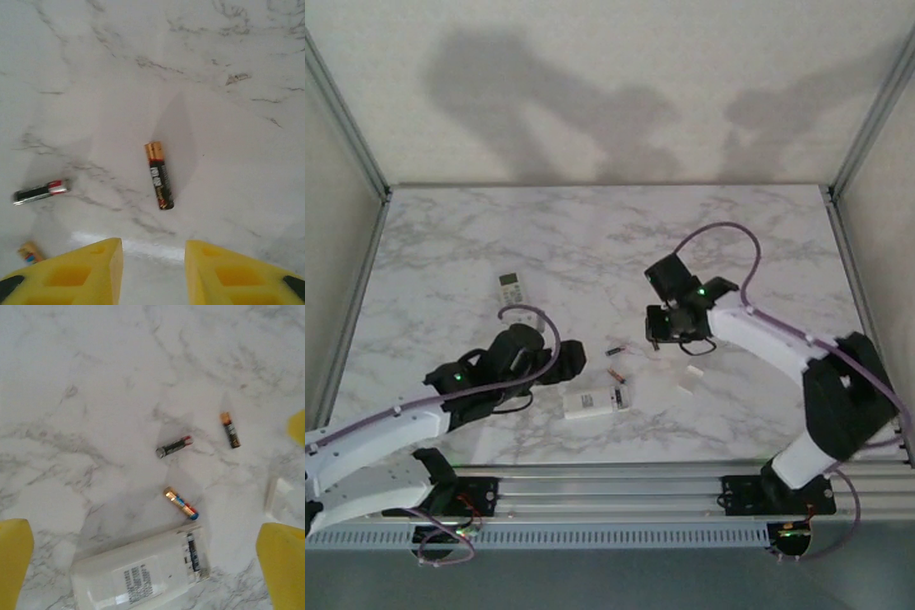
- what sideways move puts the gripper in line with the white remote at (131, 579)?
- Left 10 mm.
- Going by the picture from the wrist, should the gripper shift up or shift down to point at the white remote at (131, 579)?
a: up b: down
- b
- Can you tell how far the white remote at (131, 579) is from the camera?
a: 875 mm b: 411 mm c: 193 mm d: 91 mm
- c
